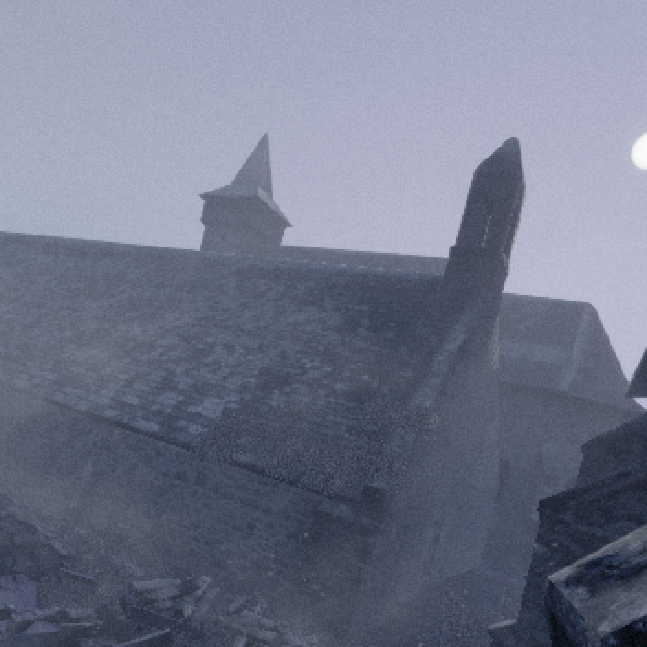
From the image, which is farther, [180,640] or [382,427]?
[382,427]

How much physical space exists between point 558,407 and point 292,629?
58.6 ft

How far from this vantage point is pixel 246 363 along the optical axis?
51.5 ft

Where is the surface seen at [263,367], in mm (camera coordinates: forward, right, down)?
(15474, -1652, 1218)

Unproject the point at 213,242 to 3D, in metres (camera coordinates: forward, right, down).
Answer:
(36.75, -6.95, -4.81)

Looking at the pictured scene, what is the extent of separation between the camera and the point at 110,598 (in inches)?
367

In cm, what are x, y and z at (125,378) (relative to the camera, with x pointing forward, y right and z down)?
(1577, -555, 155)

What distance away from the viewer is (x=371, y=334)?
16235 mm

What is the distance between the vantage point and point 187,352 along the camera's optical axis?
16.5 meters

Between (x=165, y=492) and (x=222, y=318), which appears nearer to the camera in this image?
(x=165, y=492)

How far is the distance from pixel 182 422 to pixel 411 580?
7297 millimetres

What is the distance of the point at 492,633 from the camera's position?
7.78 meters

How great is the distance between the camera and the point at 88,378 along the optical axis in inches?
630

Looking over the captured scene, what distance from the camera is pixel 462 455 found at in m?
17.8

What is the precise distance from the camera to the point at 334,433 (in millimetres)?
12967

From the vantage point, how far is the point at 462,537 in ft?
64.7

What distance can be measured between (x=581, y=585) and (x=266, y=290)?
1757 cm

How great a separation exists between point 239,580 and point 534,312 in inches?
832

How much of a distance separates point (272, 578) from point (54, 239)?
20.8 metres

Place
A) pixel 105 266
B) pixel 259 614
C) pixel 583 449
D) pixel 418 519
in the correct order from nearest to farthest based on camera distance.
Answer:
pixel 259 614 → pixel 583 449 → pixel 418 519 → pixel 105 266

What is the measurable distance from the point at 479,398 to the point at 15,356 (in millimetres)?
14447

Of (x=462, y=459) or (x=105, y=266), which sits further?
(x=105, y=266)

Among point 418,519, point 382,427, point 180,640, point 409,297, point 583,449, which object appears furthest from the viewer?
point 409,297
